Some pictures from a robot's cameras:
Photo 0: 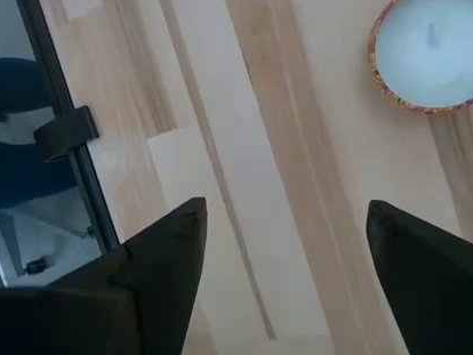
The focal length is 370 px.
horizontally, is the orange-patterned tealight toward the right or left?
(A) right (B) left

(A) right

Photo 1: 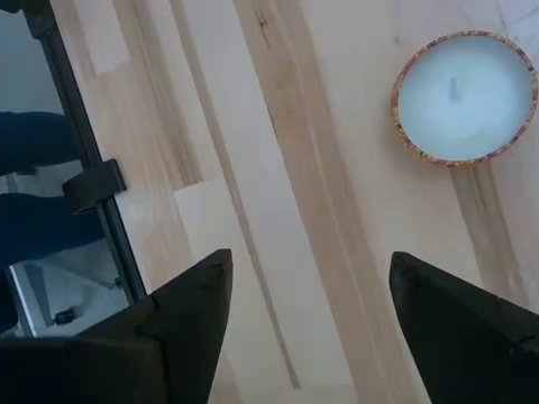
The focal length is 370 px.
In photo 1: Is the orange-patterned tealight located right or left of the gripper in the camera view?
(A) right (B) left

(A) right

